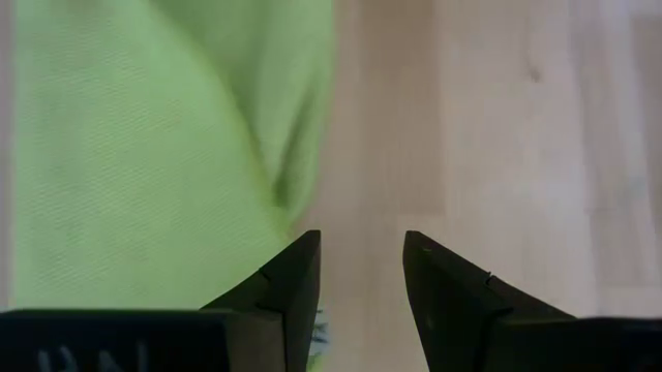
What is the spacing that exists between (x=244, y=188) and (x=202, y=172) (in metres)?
0.021

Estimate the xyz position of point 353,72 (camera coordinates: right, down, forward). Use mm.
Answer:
(11, -63, 181)

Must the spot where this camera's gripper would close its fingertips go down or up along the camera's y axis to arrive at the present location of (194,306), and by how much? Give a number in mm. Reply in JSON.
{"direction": "down", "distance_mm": 35}

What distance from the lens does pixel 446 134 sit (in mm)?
187

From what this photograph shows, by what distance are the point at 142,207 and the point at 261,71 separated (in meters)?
0.088

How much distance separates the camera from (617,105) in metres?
0.212

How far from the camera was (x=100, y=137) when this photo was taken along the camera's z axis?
15.4 centimetres

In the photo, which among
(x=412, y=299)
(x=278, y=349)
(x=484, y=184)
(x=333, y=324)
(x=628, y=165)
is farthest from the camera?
(x=628, y=165)

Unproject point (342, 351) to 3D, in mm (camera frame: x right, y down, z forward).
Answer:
(4, 79, 162)

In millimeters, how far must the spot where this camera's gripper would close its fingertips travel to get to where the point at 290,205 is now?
65

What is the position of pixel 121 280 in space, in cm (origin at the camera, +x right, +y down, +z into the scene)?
(-9.5, 4.1, 14.8)

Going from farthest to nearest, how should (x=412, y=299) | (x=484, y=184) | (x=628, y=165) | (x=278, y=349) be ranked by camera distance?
(x=628, y=165) > (x=484, y=184) > (x=412, y=299) > (x=278, y=349)

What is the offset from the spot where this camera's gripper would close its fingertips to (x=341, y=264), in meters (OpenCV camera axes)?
(-0.006, 0.018, 0.057)

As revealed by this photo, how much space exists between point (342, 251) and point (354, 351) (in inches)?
1.92

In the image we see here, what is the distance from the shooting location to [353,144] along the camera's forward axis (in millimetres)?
176

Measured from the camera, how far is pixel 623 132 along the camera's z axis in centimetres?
21.0

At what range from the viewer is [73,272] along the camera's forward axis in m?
0.145

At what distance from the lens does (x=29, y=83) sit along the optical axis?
5.96 inches

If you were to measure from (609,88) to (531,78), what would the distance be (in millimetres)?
58

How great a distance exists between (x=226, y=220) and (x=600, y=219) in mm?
215

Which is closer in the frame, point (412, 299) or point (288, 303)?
point (288, 303)

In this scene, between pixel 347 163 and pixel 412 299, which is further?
pixel 347 163

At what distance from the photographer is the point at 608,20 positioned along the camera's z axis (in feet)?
0.723

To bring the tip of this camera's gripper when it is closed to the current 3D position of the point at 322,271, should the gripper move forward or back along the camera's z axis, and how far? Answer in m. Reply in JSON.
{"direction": "forward", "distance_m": 0.055}

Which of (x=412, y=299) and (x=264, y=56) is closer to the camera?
(x=412, y=299)

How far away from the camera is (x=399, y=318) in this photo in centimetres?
16.9

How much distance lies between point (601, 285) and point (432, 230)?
0.110 m
